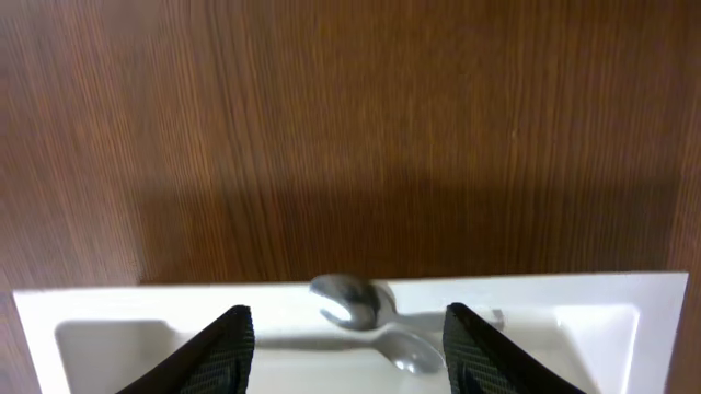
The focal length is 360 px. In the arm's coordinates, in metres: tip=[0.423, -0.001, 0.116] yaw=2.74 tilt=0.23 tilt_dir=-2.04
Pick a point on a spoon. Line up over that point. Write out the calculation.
Spoon: at (342, 301)
Spot straight below the gripper: (346, 207)
Offset right in the image ≈ -0.002 m
Offset up in the image ≈ -0.033 m
Image right, in the arm's axes = (cos(yaw), sin(yaw)) = (cos(2.74), sin(2.74)) = (-0.920, 0.391)
Image up, in the arm's axes = (-sin(yaw), cos(yaw)) = (-0.391, -0.920)
Move = offset right × image right + offset up × image up = -0.002 × (-0.920, 0.391) + (-0.033) × (-0.391, -0.920) = (0.015, 0.030) m
New position = tip + move = (0.423, -0.001) + (0.015, 0.030) = (0.438, 0.029) m
Distance to move = √(0.015² + 0.030²) = 0.034 m
Already lined up (within 0.02 m)? 0.034 ≥ 0.02, so no
